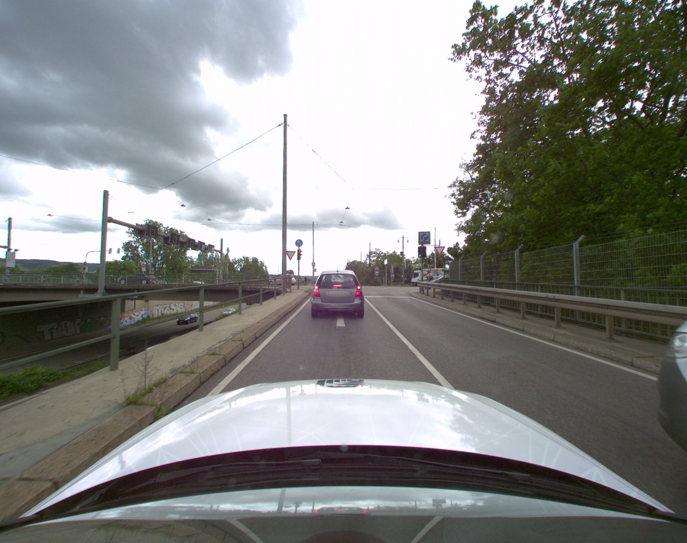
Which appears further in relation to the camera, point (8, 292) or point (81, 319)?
point (81, 319)

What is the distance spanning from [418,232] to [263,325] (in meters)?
18.0

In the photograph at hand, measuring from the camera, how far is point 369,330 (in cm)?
748

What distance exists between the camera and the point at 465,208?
19.5 metres

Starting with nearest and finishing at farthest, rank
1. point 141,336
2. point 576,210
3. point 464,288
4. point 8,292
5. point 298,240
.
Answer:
point 576,210
point 464,288
point 298,240
point 8,292
point 141,336

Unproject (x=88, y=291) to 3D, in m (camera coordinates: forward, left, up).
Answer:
(24.47, 22.05, -1.67)

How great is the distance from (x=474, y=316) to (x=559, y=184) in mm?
5284

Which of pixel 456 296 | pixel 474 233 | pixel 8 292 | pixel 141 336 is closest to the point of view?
pixel 456 296

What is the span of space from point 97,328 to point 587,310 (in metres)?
53.2

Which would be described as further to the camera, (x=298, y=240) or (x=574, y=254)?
(x=298, y=240)

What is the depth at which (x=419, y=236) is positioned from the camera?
22694mm

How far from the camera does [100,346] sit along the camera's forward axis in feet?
102

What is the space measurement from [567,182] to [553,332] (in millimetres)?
5019

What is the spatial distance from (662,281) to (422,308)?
22.7 feet

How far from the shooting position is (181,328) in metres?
44.2

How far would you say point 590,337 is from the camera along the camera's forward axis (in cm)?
597

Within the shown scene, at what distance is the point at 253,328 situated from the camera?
6.68 meters

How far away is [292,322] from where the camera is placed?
8591mm

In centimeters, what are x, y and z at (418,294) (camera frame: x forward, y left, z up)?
(1859, -473, -143)

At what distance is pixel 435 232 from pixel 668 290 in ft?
170

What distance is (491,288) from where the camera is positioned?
37.6 feet

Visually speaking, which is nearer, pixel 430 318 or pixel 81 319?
pixel 430 318

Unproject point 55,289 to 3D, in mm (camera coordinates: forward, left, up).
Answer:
(24007, 24493, -1518)
